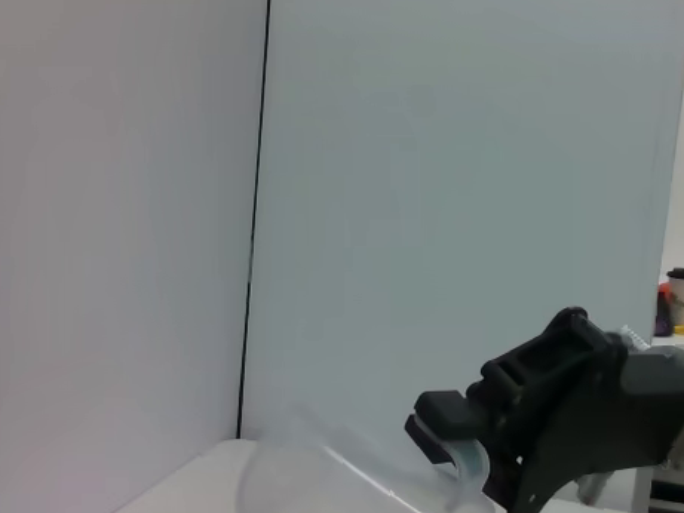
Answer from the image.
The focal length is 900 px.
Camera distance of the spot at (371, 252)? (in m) 0.888 m.
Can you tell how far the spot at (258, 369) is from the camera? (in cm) 94.3 cm.
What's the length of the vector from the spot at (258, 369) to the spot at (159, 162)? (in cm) 28.6 cm.
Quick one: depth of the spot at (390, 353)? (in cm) 89.4 cm.
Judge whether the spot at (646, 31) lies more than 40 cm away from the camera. Yes.
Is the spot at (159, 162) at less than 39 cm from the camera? No.
